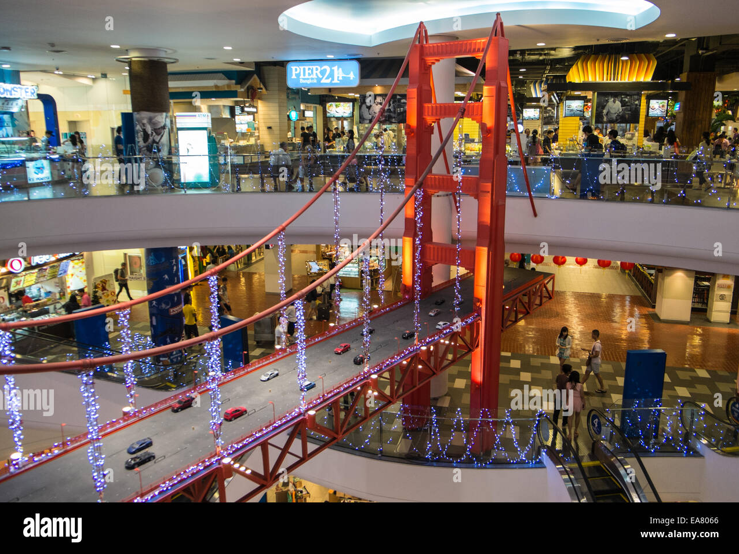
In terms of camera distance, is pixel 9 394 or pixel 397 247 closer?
pixel 9 394

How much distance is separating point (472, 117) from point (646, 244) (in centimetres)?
420

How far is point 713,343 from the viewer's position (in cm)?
1438

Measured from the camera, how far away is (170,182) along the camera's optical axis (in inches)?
474

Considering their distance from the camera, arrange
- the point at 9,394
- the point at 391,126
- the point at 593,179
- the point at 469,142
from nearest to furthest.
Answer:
the point at 9,394
the point at 593,179
the point at 469,142
the point at 391,126

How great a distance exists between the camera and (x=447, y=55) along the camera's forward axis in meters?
9.13

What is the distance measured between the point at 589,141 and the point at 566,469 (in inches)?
300

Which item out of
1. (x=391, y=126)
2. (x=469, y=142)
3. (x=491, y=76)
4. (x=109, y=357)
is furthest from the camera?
(x=391, y=126)

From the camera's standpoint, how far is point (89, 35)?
434 inches

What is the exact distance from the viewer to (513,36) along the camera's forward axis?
1110cm

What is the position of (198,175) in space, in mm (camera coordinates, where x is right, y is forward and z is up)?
(-3593, 12314, 2137)

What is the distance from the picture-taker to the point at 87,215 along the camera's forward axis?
37.7 feet

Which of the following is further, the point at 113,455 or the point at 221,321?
the point at 221,321

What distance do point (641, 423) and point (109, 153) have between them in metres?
10.8

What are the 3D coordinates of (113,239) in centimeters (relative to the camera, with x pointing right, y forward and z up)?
(-518, 1187, 77)

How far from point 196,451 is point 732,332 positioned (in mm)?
14737

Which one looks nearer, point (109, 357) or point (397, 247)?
point (109, 357)

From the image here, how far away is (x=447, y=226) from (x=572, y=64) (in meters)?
14.7

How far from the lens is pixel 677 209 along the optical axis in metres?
10.1

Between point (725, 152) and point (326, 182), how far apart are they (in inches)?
298

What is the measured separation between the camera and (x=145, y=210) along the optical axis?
11.9m

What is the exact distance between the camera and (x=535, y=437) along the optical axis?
343 inches

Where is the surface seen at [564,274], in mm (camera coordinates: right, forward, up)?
(6958, 20842, 71)
